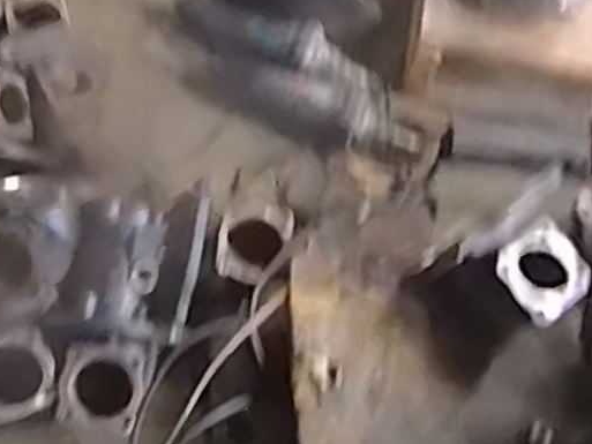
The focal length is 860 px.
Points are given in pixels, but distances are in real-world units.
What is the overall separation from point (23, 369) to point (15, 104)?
32.9 cm

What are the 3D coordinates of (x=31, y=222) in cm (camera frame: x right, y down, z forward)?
(-26.1, 0.0, 83.1)

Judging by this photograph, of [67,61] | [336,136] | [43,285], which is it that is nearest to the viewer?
[43,285]

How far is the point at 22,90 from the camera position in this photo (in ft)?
3.23

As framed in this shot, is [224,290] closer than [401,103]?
Yes

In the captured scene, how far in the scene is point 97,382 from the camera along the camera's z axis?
2.780ft

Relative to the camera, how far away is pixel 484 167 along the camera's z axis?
3.867ft

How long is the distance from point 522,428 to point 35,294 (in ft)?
1.63

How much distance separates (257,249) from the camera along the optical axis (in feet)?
2.95

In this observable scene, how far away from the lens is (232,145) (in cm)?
112.8

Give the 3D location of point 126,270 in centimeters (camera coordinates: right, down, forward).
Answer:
(-17.0, 4.8, 84.9)

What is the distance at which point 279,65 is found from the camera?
3.790ft

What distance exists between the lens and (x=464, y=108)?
3.937ft

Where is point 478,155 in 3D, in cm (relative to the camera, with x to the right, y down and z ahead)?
(24.1, -8.9, 118.2)

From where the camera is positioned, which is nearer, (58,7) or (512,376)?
(512,376)

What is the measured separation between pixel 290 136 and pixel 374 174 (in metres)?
0.12

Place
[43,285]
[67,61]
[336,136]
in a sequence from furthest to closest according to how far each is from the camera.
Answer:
[336,136] → [67,61] → [43,285]

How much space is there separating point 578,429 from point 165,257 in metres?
0.44

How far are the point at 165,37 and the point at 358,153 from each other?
30.8 centimetres

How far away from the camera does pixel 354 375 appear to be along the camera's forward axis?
0.85m

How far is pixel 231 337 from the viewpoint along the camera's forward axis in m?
0.88

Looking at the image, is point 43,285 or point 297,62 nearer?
point 43,285

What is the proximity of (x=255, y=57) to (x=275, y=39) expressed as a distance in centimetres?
3.5
